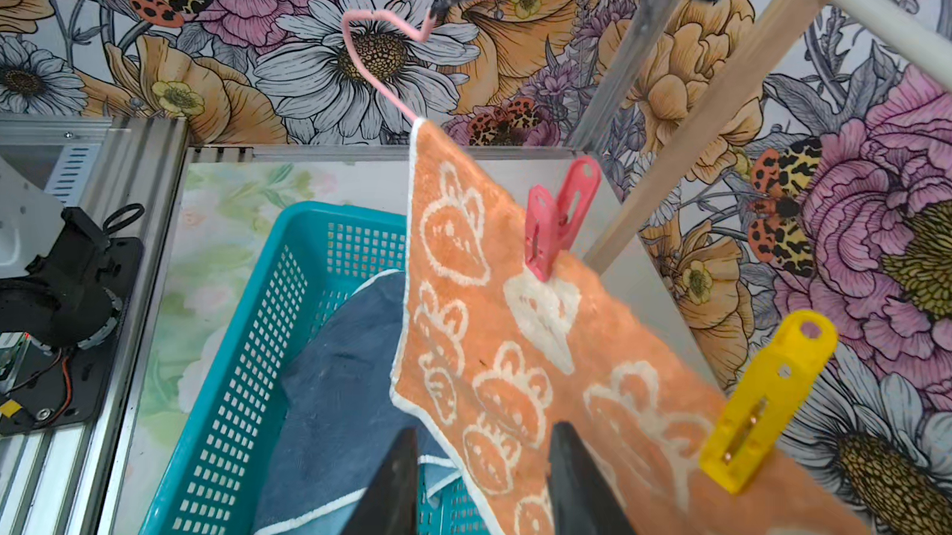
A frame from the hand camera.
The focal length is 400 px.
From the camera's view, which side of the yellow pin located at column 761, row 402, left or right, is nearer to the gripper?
left
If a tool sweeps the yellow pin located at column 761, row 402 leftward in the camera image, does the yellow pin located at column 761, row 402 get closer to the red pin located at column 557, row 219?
yes
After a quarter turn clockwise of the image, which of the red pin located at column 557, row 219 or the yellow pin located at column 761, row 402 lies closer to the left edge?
the yellow pin
